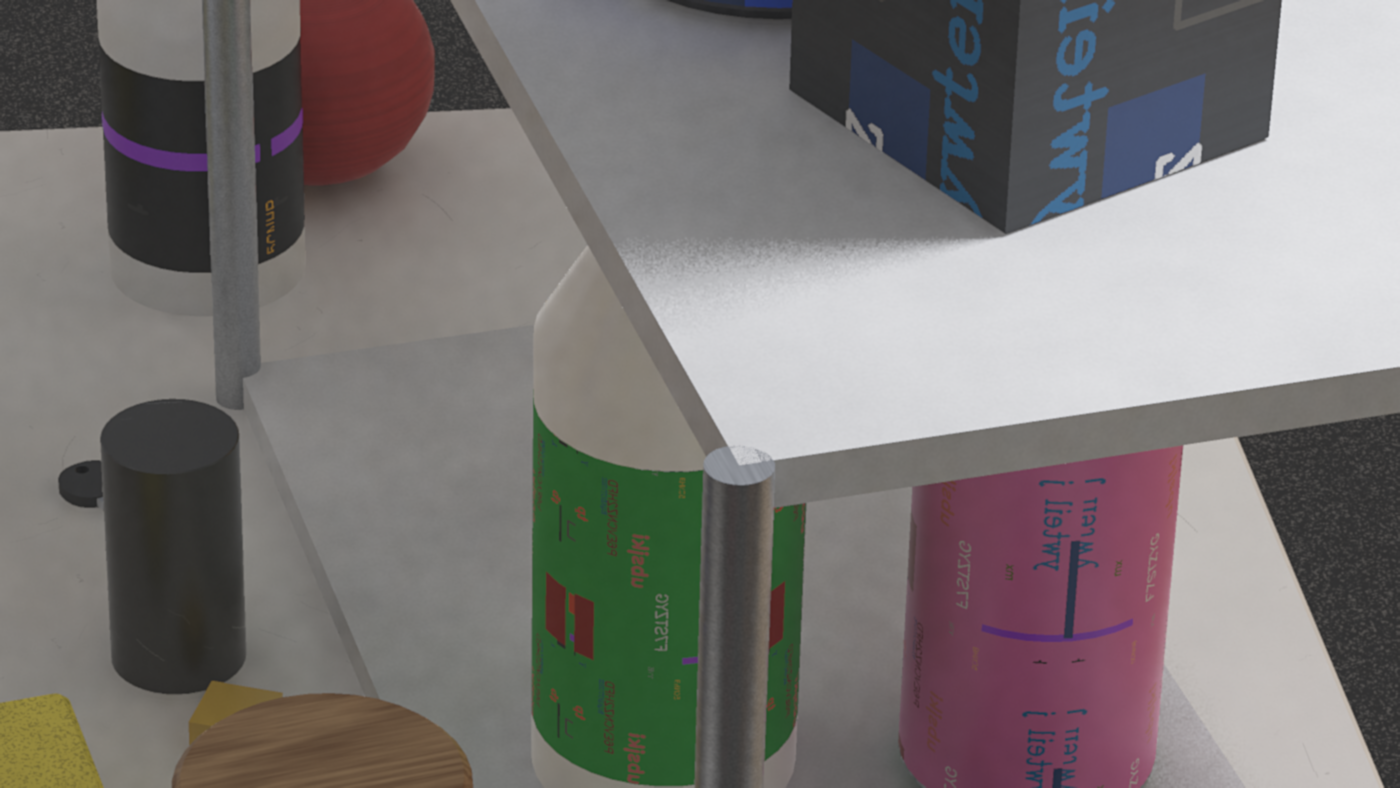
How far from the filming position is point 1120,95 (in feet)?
3.23

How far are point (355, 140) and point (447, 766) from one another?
440 millimetres

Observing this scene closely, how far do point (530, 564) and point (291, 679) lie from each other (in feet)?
0.25

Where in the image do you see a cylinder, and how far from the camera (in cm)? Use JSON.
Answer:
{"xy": [174, 545], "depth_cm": 127.0}

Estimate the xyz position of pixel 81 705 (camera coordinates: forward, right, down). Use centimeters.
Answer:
(129.1, -16.3, 8.2)

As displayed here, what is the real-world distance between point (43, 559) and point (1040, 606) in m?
0.30

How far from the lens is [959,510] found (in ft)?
3.91

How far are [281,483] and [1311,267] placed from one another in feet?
1.53

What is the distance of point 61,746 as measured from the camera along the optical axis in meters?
1.22

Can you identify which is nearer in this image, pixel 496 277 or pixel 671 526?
pixel 671 526

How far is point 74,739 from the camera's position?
1.23 m

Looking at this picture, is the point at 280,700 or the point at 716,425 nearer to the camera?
the point at 716,425

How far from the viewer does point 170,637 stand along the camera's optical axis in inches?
50.62

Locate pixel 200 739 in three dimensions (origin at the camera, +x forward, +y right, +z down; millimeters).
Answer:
(1091, -111, 77)

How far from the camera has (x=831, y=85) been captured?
101.7 centimetres

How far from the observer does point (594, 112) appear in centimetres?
102.2

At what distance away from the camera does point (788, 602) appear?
1.22 metres

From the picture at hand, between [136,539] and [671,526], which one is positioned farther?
[136,539]
